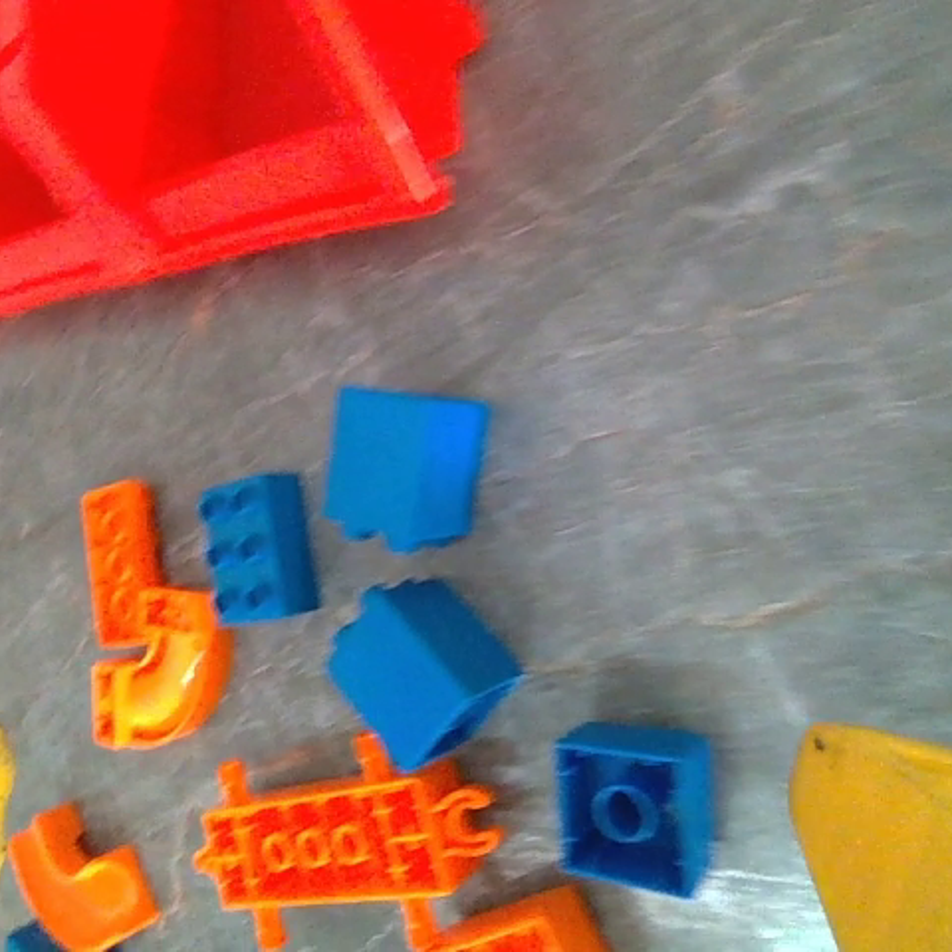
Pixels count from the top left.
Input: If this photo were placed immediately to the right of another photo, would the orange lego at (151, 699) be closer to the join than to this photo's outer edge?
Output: yes
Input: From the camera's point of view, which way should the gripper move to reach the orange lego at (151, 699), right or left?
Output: left
